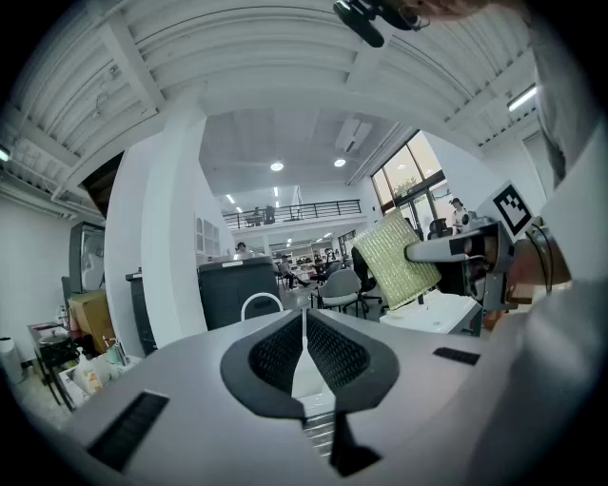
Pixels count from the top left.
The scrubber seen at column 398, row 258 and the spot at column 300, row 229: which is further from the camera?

The more distant is the spot at column 300, row 229.

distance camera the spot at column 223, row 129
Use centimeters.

340.3 cm.

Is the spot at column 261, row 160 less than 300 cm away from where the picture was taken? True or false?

false

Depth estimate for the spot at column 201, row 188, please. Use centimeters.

231.9 cm from the camera.

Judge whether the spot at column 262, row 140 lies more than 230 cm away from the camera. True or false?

true

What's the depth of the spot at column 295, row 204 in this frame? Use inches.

The camera is 258.5 in from the spot at column 295, row 204.

